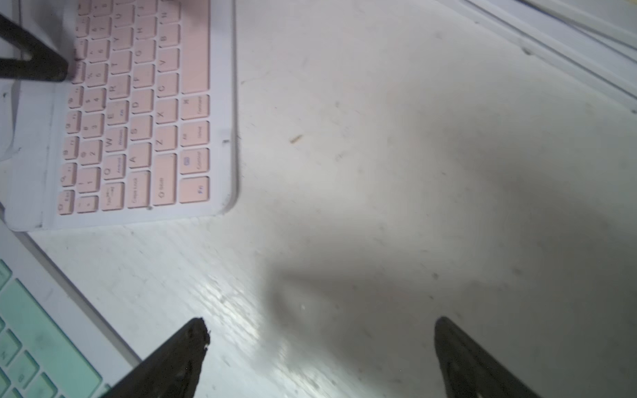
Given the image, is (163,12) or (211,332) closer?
(211,332)

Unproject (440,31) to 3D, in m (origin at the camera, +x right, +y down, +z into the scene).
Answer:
(0.076, -0.098, 0.145)

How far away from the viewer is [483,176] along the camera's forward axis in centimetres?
13.0

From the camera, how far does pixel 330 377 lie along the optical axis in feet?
0.400

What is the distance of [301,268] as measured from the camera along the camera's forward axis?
0.131 metres

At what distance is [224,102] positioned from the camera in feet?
0.485

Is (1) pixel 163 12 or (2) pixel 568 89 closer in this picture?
(2) pixel 568 89

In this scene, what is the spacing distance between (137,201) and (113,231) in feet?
0.073

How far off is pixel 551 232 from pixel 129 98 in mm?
265

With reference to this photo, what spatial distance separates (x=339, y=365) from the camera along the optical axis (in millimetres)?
122

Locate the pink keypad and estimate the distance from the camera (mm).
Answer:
(140,112), 152 mm

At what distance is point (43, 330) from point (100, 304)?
1.32 inches

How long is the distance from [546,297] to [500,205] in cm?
4.8

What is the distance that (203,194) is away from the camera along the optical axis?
0.461 feet

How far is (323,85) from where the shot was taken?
146 millimetres

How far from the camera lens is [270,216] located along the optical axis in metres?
0.136

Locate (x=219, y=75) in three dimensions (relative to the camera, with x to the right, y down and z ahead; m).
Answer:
(-0.065, -0.076, 0.151)

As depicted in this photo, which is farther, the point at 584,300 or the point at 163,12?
the point at 163,12
